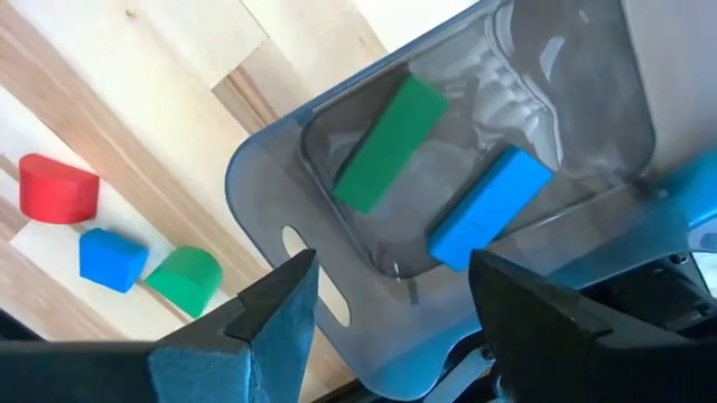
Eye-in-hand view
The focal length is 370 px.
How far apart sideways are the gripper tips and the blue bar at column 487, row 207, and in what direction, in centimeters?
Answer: 5.7 cm to the right or so.
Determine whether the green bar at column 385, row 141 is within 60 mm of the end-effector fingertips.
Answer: no
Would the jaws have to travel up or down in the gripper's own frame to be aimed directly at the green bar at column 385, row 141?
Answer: Go up.
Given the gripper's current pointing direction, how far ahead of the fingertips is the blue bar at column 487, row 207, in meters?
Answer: Roughly 0.089 m.
